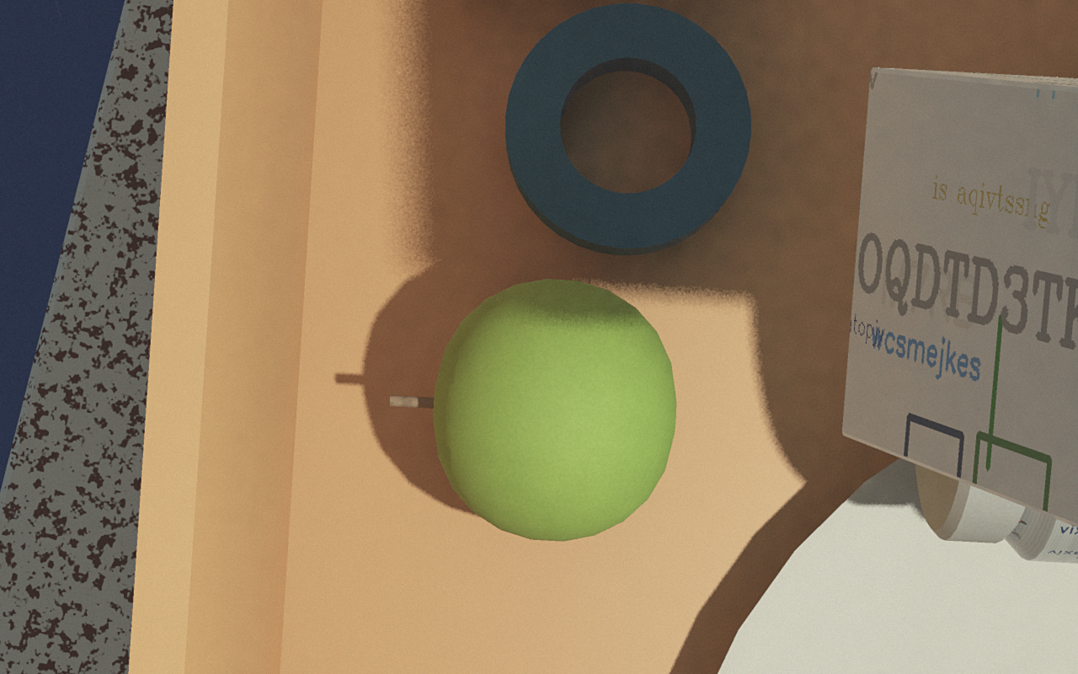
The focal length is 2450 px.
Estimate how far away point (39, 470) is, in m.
0.590
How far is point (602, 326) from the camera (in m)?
0.538
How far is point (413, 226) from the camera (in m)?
0.591
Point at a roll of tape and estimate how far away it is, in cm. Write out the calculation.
Position in the image: (660, 58)
Opposite edges: (505, 129), (750, 129)
Size in pixels = 750 − 505 = 245 px
Actual size ≈ 5.7 cm
Distance from the camera = focal length × actual size / size in pixels = 2450 × 5.7 / 245 = 57.0 cm
